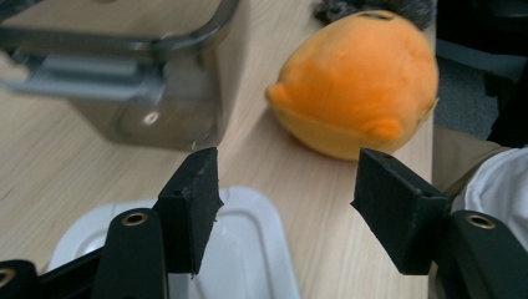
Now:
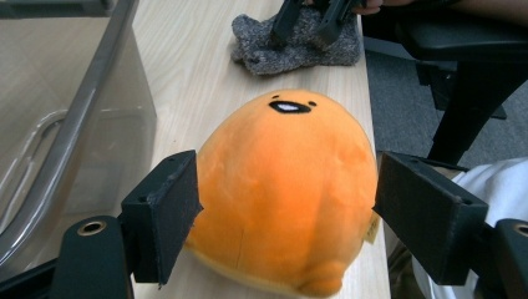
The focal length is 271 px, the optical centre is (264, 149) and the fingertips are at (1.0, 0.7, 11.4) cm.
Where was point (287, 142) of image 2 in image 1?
[371, 33]
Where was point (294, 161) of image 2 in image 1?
[375, 45]
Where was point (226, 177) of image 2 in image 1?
[320, 54]
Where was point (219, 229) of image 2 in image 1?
[312, 86]
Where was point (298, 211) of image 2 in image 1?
[374, 77]
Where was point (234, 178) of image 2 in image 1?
[328, 53]
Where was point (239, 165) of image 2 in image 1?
[332, 46]
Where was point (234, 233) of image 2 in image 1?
[324, 88]
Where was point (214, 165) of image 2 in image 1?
[311, 50]
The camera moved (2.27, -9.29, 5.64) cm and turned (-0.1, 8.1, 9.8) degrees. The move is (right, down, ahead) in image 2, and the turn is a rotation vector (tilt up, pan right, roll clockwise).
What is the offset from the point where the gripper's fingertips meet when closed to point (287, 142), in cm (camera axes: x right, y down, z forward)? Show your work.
Match in image 1: (371, 33)
Lens distortion: small
With the camera's turn undone = (371, 33) rotated by (0.1, -8.1, -9.8) degrees = (309, 24)
Shift in y = 24 - 142 = -118 px
Pixels from centre = 24 - 149 = -125 px
Depth = (focal length * move down - pixels from centre * move ahead) / shift = (271 * (-9.29) - (-125) * 5.64) / (-118) = (-2517.59 - (-705)) / (-118) = -1812.59 / (-118) = 15.4 cm
Right of the camera = (x - centre x) * depth / focal length = (287 - 264) * 15.4 / 271 = 1.3 cm
Down from the camera = (y - centre y) * depth / focal length = (142 - 149) * 15.4 / 271 = -0.4 cm
From the fingertips = (right, down, depth) - fingertips = (1.3, -0.4, 15.4) - (1.0, 0.7, 11.4) = (0.3, -1.1, 4.0) cm
Would the fingertips close on that exact spot? no
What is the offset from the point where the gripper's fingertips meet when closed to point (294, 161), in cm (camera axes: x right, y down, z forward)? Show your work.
Match in image 1: (375, 45)
Lens distortion: small
With the camera's turn undone = (375, 45) rotated by (0.1, -8.1, -9.8) degrees = (314, 35)
Shift in y = 35 - 161 = -126 px
Pixels from centre = 35 - 149 = -114 px
Depth = (focal length * move down - pixels from centre * move ahead) / shift = (271 * (-9.29) - (-114) * 5.64) / (-126) = (-2517.59 - (-642.96)) / (-126) = -1874.63 / (-126) = 14.9 cm
Right of the camera = (x - centre x) * depth / focal length = (294 - 264) * 14.9 / 271 = 1.6 cm
Down from the camera = (y - centre y) * depth / focal length = (161 - 149) * 14.9 / 271 = 0.7 cm
From the fingertips = (right, down, depth) - fingertips = (1.6, 0.7, 14.9) - (1.0, 0.7, 11.4) = (0.6, 0.0, 3.5) cm
Would the fingertips close on that exact spot? no
